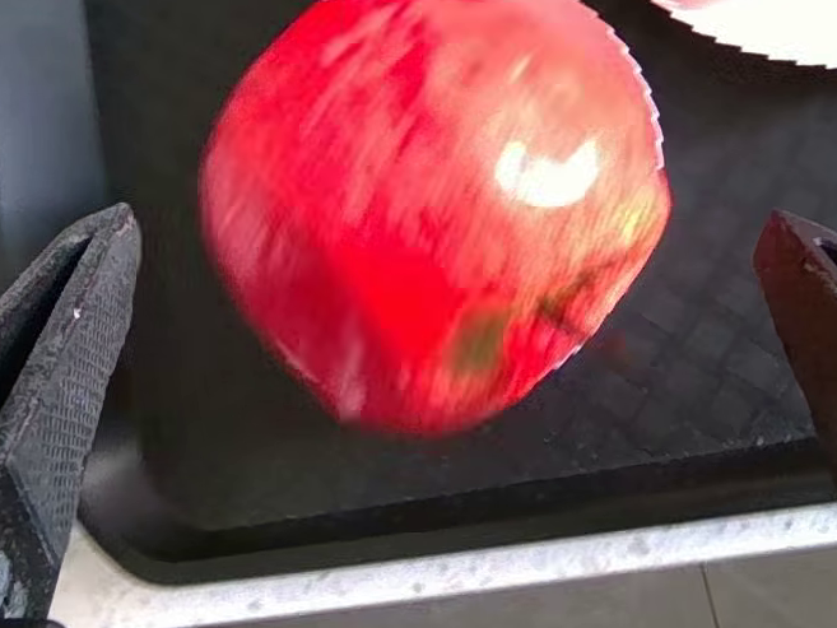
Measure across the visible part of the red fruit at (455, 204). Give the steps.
Actual span ≈ 7.3 cm
Edges: (288, 29), (583, 339)
Span in the image = √((583 − 288)² + (339 − 29)²) = 428 px
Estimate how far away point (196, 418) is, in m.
0.228
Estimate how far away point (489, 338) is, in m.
0.131
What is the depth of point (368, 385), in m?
0.139
